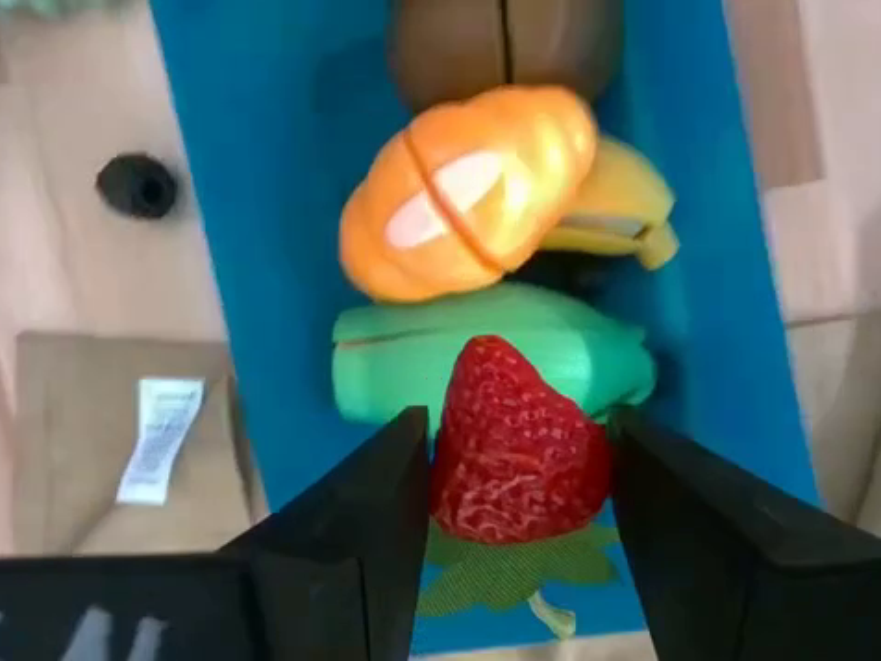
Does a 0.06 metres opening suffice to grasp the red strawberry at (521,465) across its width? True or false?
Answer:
True.
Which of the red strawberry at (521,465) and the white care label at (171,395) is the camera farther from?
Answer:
The white care label.
